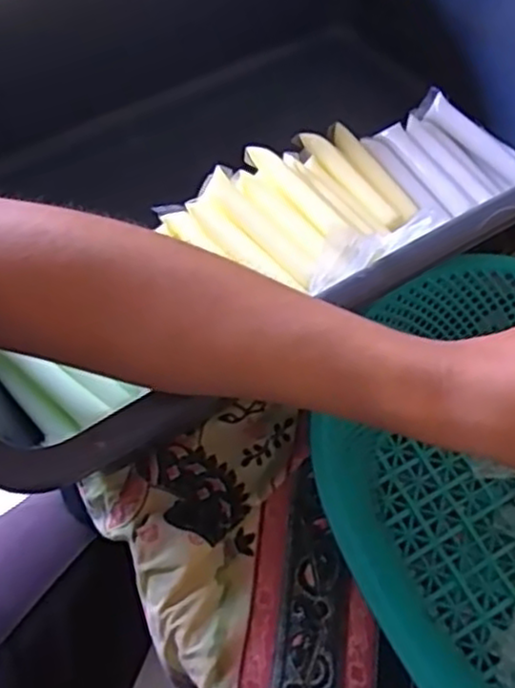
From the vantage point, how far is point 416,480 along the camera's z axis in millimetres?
494

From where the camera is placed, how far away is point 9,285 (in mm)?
333

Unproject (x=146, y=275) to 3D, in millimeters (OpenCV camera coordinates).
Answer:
(-51, -32, 333)

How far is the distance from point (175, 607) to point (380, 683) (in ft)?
0.418

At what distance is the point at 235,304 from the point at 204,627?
0.224 meters

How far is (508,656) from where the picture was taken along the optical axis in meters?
0.446

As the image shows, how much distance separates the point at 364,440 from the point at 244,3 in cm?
40.0

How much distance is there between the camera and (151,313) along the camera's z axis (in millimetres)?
325

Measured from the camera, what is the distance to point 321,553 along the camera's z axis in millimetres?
474

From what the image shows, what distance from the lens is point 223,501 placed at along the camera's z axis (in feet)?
1.592

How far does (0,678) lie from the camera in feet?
1.808

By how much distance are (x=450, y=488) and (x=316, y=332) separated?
8.55 inches

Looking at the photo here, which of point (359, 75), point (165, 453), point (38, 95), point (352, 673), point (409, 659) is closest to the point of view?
point (409, 659)

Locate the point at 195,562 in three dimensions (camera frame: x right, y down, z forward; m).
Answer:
(-0.038, 0.133, 0.467)

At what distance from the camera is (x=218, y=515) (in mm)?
477

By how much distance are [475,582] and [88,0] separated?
1.677 ft

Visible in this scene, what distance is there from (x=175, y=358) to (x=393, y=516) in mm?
222

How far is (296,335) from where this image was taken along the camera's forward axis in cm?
32.5

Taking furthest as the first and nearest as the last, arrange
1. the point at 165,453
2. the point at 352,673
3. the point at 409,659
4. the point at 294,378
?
the point at 165,453 → the point at 352,673 → the point at 409,659 → the point at 294,378

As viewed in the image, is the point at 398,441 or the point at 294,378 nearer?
the point at 294,378

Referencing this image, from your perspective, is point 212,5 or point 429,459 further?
point 212,5

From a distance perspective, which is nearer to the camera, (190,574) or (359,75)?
(190,574)

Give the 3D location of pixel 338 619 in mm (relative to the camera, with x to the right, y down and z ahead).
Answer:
(49, 165, 458)
